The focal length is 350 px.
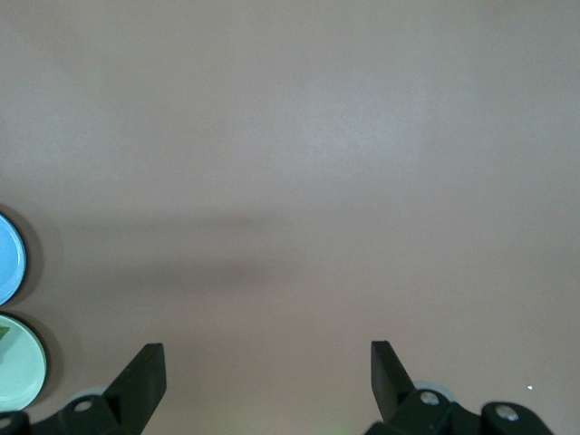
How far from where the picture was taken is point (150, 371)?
0.440ft

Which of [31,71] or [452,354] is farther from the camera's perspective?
[452,354]

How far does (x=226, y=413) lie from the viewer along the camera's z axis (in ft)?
2.19

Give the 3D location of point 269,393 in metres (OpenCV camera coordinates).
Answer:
(-0.043, 0.332, 0.663)

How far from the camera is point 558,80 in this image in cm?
58.6

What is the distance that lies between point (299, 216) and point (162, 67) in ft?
1.10

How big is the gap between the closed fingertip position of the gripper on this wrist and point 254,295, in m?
0.48

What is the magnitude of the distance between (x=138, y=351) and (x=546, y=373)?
0.77 meters

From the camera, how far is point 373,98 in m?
0.59

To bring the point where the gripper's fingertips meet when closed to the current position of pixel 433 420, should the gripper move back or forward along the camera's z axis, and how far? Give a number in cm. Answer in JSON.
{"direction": "back", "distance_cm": 7.0}

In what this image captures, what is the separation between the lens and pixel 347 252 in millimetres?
625

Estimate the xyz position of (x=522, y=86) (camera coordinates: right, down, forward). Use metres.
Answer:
(0.389, -0.224, 0.587)

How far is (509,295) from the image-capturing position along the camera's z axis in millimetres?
641

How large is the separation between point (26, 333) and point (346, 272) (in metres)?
0.58

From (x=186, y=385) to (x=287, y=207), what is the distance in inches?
15.28

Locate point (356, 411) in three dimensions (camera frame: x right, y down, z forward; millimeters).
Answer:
(124, 372, 671)

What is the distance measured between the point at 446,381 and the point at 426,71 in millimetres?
569

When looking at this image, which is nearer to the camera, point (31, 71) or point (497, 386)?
point (31, 71)

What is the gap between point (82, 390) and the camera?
2.153 feet

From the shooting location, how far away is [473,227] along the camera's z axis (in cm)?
62.1

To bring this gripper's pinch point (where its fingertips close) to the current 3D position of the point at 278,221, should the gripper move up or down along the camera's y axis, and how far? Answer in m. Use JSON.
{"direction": "up", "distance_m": 0.055}

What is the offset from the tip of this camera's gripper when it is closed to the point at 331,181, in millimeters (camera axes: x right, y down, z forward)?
(78, -124, 442)

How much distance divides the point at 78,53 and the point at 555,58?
31.13 inches

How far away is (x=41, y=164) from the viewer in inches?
23.47
